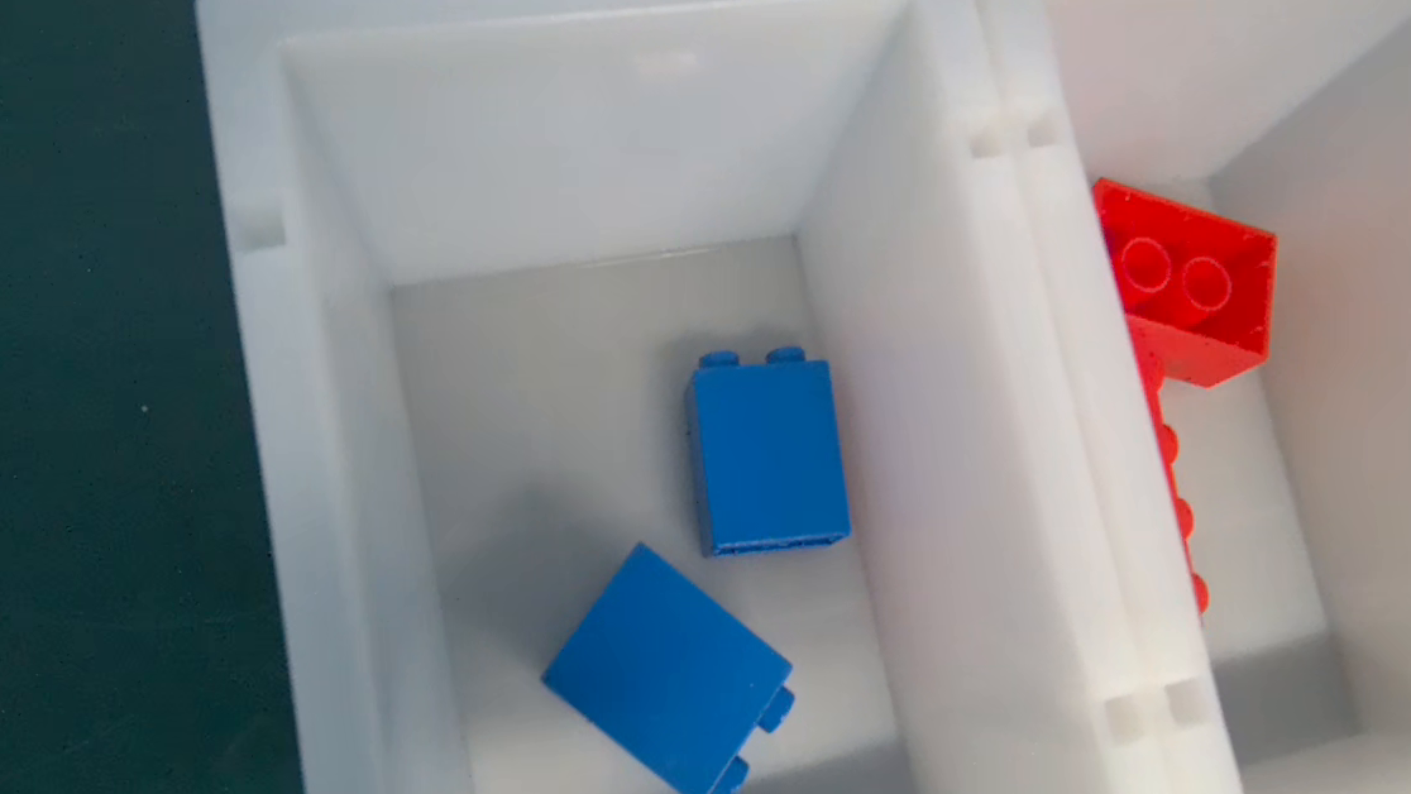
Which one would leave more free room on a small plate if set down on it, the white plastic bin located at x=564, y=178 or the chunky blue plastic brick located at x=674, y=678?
The chunky blue plastic brick
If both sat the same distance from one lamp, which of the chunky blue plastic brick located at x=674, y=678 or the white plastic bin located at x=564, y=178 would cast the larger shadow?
The white plastic bin
